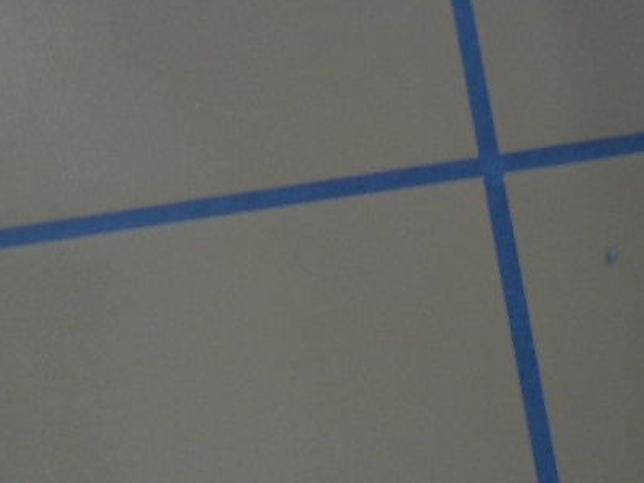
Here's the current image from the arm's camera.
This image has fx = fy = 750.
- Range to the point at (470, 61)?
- ~13.0 in.
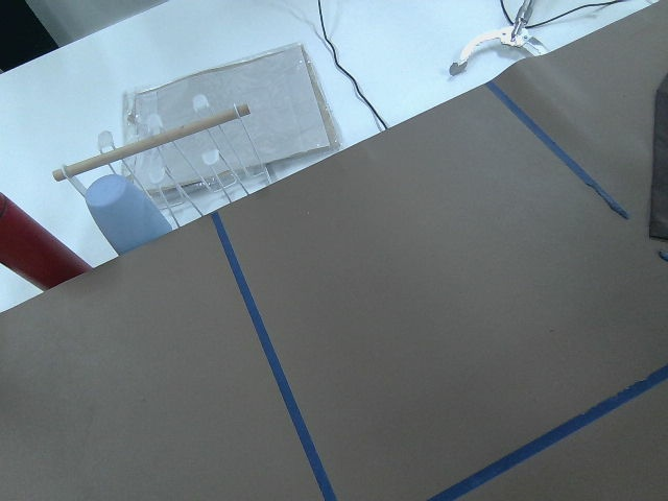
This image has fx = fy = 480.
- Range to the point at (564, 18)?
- ~33.1 in.
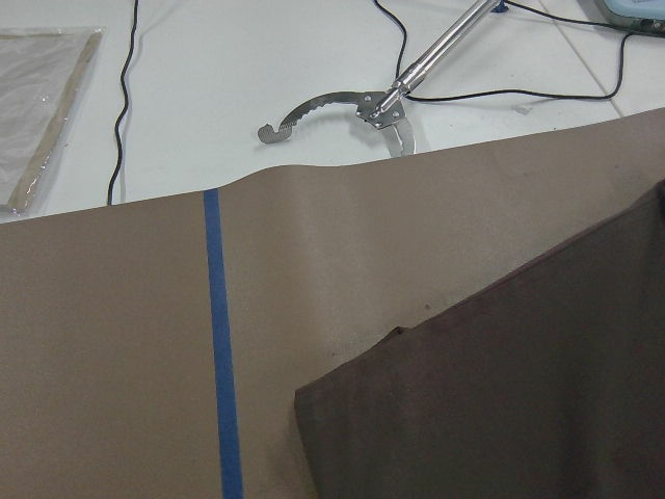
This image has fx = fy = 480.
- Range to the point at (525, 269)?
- ~11.3 in.
